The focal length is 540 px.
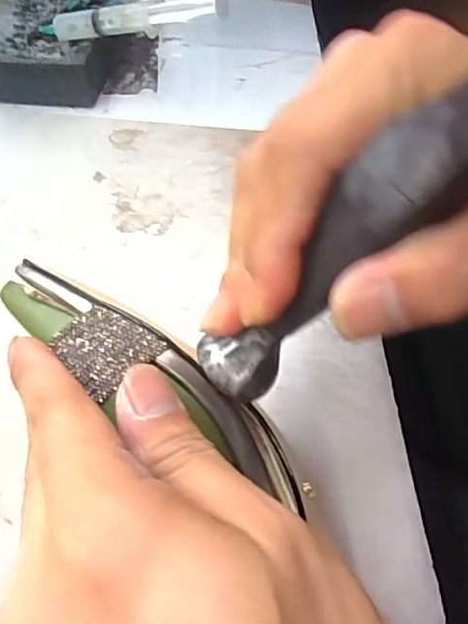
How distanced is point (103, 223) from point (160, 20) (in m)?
0.128

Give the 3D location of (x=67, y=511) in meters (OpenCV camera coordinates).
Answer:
(-0.037, 0.043, 0.120)

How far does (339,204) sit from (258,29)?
1.093ft

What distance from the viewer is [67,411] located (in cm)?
14.6

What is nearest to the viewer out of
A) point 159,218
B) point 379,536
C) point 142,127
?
point 379,536

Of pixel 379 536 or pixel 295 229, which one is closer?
pixel 295 229

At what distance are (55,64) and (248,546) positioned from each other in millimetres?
319

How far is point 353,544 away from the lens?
0.751 feet

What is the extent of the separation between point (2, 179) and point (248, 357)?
22.6 cm

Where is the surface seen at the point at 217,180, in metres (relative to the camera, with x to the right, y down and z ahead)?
(-0.010, -0.082, 0.325)

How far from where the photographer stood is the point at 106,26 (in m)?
0.319

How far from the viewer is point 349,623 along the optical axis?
4.95 inches

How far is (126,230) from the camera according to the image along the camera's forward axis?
0.994 ft

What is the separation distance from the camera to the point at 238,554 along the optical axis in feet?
0.387

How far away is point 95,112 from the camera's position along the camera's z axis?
35.4 centimetres

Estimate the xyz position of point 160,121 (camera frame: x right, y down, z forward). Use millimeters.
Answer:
(-50, -131, 355)

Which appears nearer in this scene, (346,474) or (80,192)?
(346,474)

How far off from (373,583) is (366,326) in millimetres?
131

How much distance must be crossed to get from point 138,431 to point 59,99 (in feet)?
0.934

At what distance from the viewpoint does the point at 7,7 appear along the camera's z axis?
0.363m

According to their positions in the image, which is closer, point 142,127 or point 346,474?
point 346,474

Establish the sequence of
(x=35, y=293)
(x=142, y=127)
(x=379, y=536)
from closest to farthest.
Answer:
(x=35, y=293)
(x=379, y=536)
(x=142, y=127)

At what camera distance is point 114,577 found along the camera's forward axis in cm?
11.1
